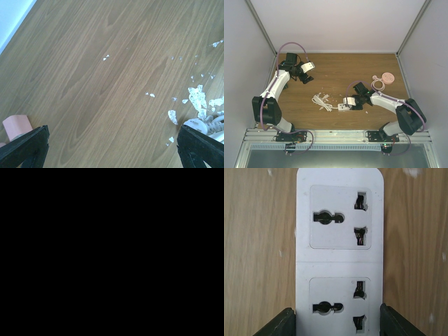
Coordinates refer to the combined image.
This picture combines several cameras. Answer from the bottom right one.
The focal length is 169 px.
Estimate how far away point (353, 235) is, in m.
0.094
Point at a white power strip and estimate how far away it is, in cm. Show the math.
Location: (339, 263)
Opposite edges: (295, 257), (383, 258)
Size in the image = √((383 − 295)² + (258 − 257)²) = 88 px
Physical size ≈ 4.9 cm
Distance from the camera = focal length × physical size / size in the image = 169 × 4.9 / 88 = 9.4 cm
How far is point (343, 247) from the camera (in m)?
0.093
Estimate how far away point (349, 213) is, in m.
0.093
